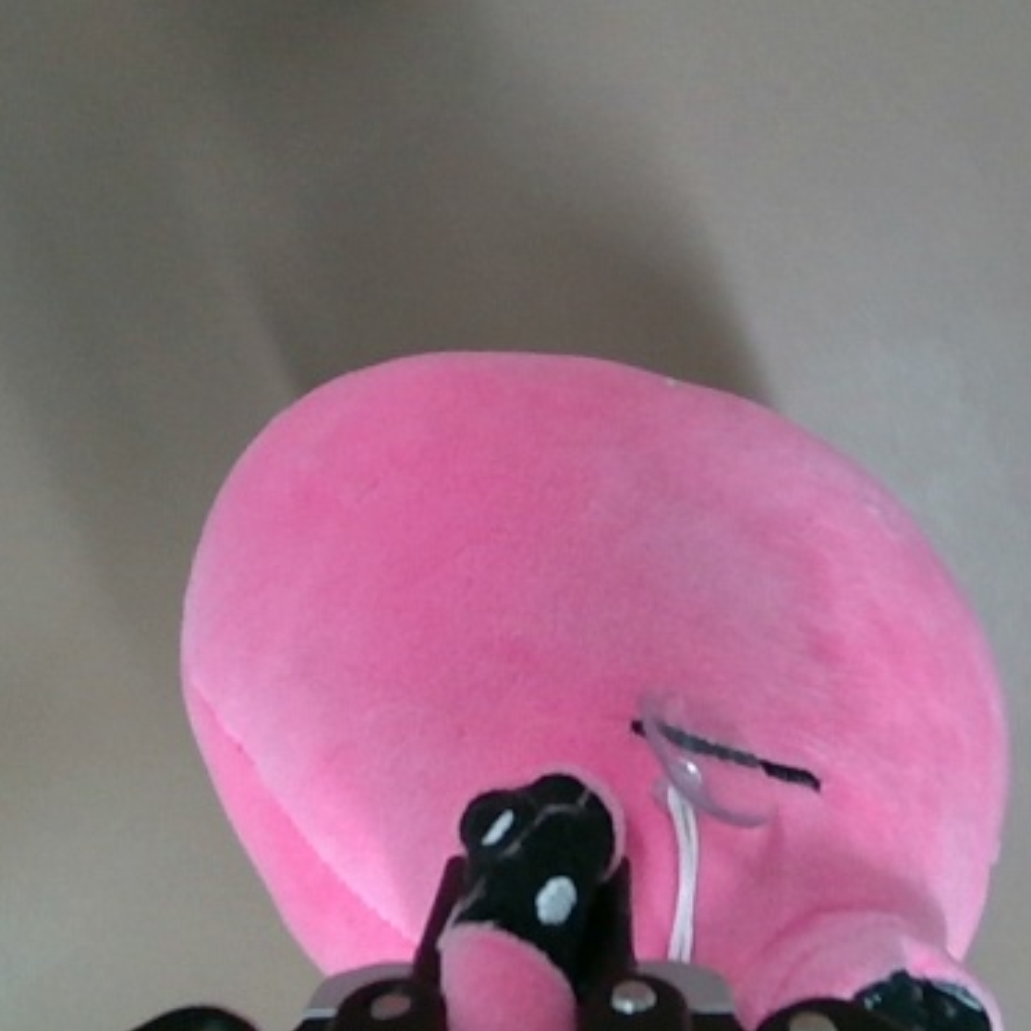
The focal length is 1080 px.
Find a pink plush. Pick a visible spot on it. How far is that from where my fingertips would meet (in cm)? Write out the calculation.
Where the fingertips would meet: pixel (537, 915), depth ≈ 16.4 cm
Pink plush: pixel (475, 564), depth ≈ 19.1 cm
Forward = object depth - fingertip depth = 19.1 - 16.4 = 2.7 cm
Right of the fingertips ≈ -1.3 cm
Down from the fingertips ≈ -5.3 cm
Straight-line distance = √(forward² + right² + down²) = √(2.7² + (-1.3)² + (-5.3)²) = 6.1 cm
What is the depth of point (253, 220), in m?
0.448
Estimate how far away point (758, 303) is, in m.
0.434
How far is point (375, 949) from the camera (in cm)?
17.3
